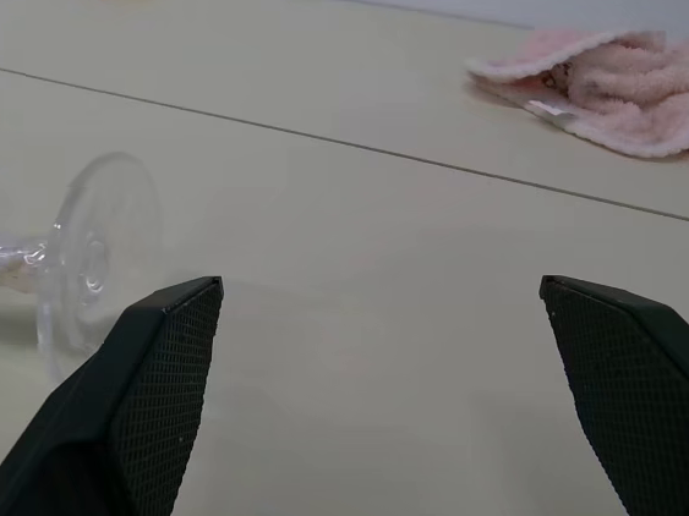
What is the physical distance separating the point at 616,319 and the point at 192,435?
73mm

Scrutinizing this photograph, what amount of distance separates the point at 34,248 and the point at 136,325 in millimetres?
108

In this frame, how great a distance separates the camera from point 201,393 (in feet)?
0.29

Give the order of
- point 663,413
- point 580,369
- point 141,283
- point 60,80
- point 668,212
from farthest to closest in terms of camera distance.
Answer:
1. point 60,80
2. point 668,212
3. point 141,283
4. point 580,369
5. point 663,413

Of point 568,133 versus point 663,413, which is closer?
point 663,413

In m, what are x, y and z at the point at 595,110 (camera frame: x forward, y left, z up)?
(0.350, -0.183, 0.108)

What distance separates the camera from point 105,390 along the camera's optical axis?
60 millimetres

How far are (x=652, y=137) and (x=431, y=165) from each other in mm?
177

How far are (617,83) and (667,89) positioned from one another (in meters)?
0.04

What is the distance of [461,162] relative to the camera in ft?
0.89

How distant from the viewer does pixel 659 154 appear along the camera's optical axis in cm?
30.4

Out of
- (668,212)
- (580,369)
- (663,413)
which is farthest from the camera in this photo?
(668,212)

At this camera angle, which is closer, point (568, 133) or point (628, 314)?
point (628, 314)

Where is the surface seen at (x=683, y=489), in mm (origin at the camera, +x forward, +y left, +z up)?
(63, -44, -30)

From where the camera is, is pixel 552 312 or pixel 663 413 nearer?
pixel 663 413

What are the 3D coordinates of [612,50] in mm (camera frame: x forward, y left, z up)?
(331, -185, 143)

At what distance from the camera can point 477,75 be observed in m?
0.35

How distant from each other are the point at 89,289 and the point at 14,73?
0.857 ft

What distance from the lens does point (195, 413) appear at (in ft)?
0.28

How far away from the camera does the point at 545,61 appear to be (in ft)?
1.08

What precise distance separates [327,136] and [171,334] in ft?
0.73

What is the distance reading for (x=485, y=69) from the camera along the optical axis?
34.6 cm

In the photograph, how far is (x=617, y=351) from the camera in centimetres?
7.7
